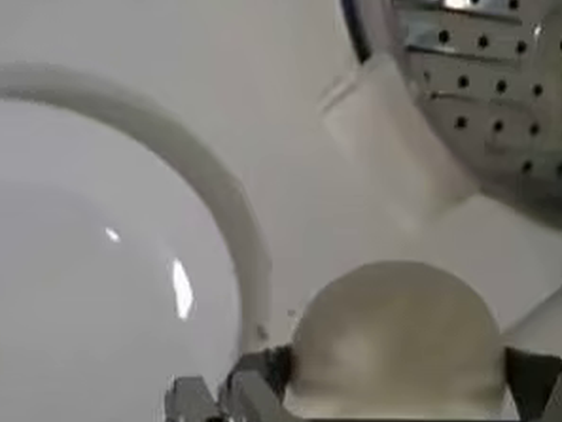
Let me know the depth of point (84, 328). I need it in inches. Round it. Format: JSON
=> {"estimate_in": 19}
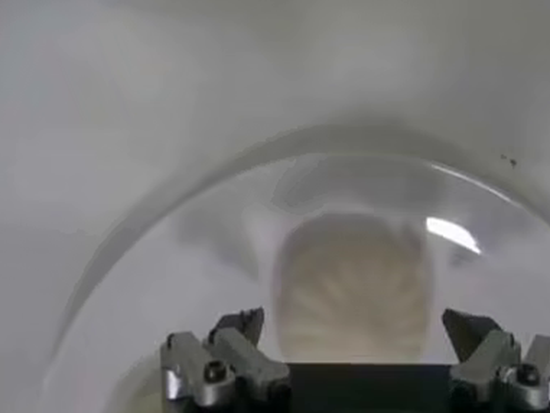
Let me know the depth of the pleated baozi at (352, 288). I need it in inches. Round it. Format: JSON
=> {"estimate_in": 10}
